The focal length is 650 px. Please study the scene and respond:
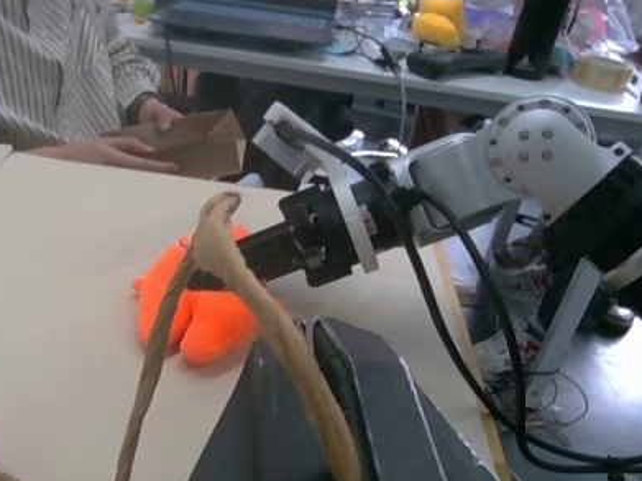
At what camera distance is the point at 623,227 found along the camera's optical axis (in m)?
0.399

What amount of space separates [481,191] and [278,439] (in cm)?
38.4

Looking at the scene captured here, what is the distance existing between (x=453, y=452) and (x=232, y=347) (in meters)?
0.362

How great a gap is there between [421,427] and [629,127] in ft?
4.078

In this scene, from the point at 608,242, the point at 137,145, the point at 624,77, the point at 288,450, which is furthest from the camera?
the point at 624,77

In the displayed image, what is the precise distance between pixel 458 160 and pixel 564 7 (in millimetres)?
930

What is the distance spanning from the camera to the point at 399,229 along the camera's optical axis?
0.434 metres

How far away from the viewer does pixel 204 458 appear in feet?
0.228

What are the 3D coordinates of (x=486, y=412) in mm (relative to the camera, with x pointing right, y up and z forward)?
(100, -107, 407)

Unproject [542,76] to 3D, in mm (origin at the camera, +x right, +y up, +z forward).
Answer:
(406, 303, 1297)

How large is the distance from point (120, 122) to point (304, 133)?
69.8cm

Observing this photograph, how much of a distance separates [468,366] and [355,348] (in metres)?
0.379

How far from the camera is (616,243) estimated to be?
40.2 centimetres

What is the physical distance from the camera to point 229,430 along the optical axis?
0.232 ft

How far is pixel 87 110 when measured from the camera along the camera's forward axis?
101.7cm

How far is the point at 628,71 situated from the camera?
49.41 inches

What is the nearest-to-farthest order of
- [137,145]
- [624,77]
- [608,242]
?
[608,242]
[137,145]
[624,77]

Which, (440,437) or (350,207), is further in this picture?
(350,207)

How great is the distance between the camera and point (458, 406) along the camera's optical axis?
0.411m

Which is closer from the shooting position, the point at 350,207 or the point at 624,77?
the point at 350,207

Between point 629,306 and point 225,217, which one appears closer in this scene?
point 225,217

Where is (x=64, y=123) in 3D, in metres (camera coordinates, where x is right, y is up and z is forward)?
(-0.406, 0.185, 1.002)

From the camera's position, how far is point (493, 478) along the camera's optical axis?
67 mm
